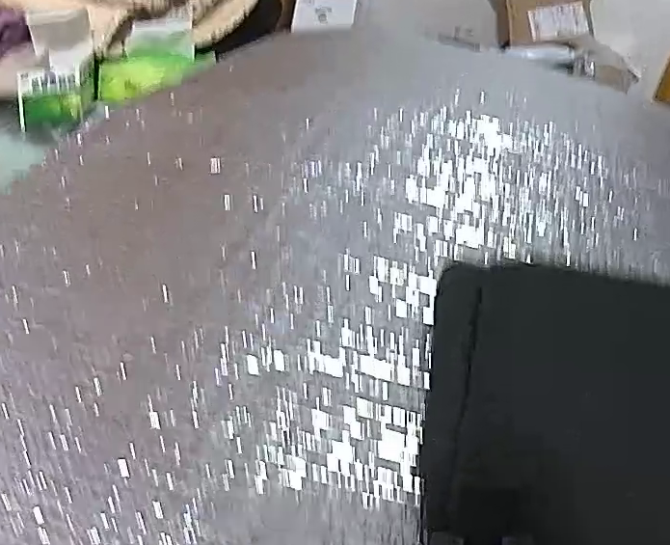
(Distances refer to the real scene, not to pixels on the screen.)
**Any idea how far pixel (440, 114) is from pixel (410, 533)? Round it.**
Looks like 33 centimetres.

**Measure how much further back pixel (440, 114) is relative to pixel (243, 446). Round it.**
The gap is 24 centimetres.

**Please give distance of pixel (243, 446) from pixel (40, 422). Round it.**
It's about 7 centimetres.

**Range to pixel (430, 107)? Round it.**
Its depth is about 42 centimetres.

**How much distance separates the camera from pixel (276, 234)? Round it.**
About 26 centimetres from the camera.

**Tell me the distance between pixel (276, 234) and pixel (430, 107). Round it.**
21 centimetres

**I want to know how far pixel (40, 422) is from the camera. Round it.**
Around 17 centimetres.

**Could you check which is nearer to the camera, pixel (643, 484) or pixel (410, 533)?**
The nearer one is pixel (643, 484).

